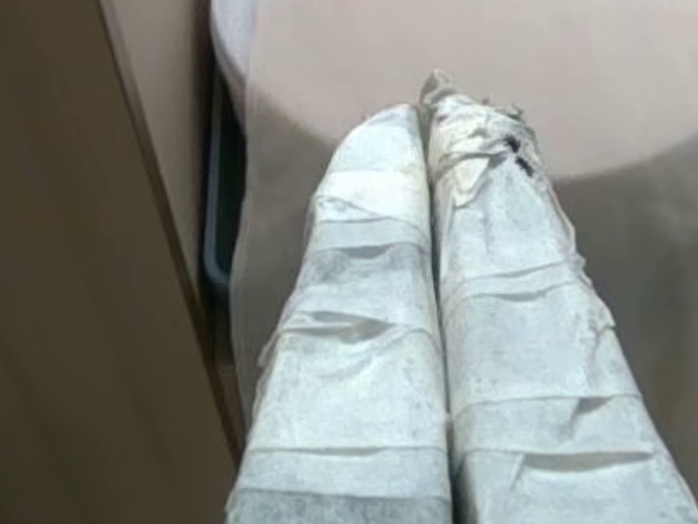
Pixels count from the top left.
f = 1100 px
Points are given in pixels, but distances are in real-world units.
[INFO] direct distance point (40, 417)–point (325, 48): 19.3cm
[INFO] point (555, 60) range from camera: 44.8cm
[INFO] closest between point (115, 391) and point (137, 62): point (137, 62)
